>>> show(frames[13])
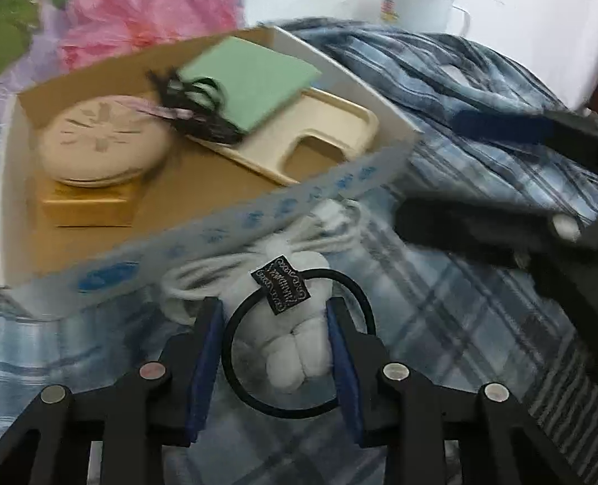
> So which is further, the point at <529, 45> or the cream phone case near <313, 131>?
the point at <529, 45>
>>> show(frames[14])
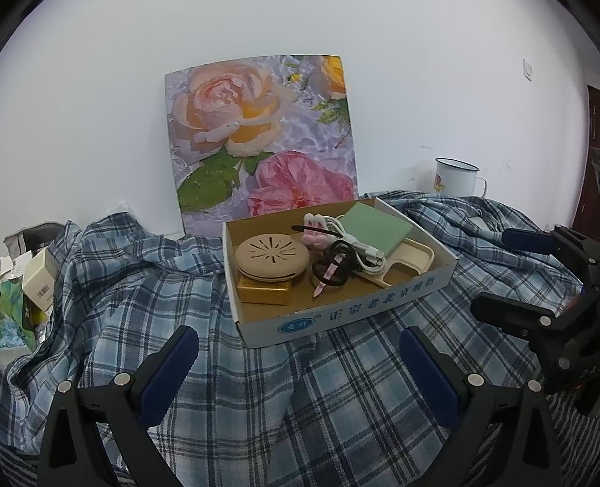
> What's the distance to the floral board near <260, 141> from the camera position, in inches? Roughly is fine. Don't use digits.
fourteen inches
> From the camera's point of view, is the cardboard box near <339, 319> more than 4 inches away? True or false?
true
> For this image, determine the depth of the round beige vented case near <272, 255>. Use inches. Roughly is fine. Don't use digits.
ten inches
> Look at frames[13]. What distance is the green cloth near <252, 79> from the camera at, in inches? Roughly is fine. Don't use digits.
eight inches
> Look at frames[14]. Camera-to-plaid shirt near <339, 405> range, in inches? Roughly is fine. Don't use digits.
six inches
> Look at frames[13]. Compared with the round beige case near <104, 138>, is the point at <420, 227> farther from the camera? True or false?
false
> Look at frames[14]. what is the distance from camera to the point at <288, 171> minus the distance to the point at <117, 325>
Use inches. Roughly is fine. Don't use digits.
seven inches
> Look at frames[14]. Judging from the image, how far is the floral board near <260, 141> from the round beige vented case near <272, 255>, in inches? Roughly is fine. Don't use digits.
eight inches
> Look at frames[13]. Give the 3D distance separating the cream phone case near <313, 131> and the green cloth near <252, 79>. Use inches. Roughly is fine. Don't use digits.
two inches
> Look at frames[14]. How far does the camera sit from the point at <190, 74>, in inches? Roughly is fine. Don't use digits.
eleven inches
